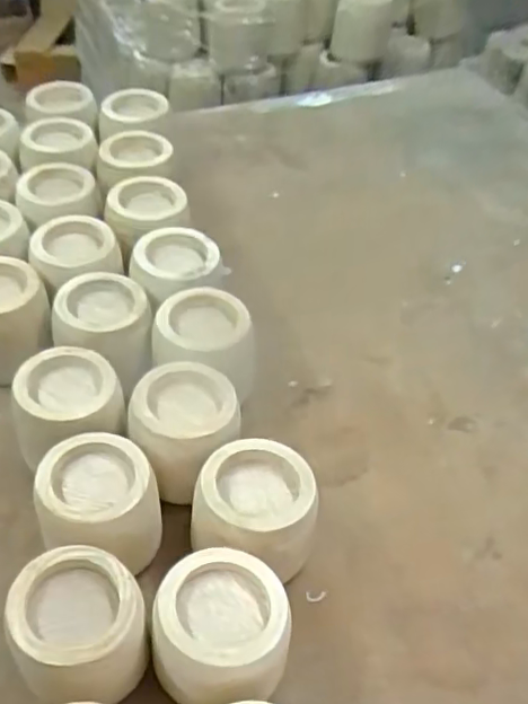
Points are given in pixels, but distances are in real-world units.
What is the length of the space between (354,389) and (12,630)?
571 mm

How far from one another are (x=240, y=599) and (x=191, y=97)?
4.333 feet

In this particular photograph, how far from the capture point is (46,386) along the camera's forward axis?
732mm

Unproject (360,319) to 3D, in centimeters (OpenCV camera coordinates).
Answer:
(13.9, -3.6, 102.9)

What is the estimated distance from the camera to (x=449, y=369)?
0.954 meters

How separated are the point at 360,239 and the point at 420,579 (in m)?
0.669

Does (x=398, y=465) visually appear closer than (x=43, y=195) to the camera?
Yes

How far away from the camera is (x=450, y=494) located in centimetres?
82.0

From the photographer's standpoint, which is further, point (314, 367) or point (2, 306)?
point (314, 367)

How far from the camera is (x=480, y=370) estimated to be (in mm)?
954

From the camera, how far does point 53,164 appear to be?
3.432 feet

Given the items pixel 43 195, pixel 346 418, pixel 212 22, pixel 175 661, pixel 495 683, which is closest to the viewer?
pixel 175 661

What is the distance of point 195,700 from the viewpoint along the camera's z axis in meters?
0.537

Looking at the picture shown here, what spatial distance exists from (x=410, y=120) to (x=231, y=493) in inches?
37.01

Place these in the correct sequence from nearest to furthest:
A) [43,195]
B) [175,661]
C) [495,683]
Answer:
[175,661] → [495,683] → [43,195]

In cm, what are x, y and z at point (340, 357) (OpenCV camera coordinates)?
(10.4, 1.7, 96.4)

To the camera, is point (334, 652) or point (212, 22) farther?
point (212, 22)

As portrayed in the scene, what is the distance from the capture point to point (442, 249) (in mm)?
1173

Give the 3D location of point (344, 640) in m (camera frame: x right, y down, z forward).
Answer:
(0.088, 0.315, 0.664)

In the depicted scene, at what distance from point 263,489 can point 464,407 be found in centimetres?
35.6

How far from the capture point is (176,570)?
0.581 meters

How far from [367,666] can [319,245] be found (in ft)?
2.501

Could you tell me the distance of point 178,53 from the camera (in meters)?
1.655
